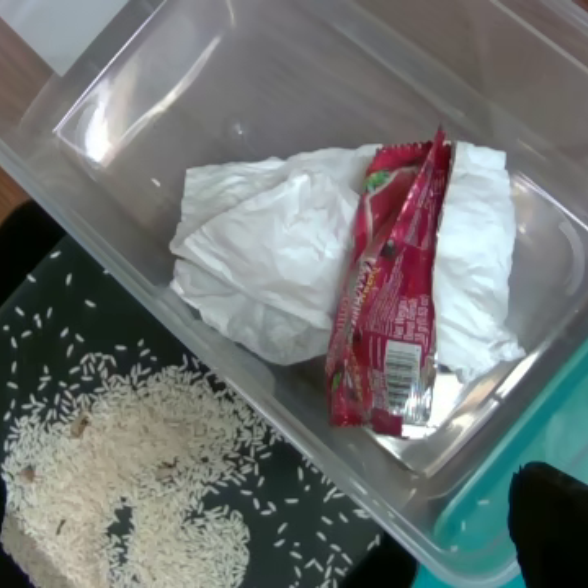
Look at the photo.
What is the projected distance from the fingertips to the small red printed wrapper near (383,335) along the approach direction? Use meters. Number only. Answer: 0.137
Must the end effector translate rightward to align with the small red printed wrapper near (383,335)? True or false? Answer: True
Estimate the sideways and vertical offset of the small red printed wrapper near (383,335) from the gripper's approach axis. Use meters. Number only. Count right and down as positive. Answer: [0.056, 0.050]
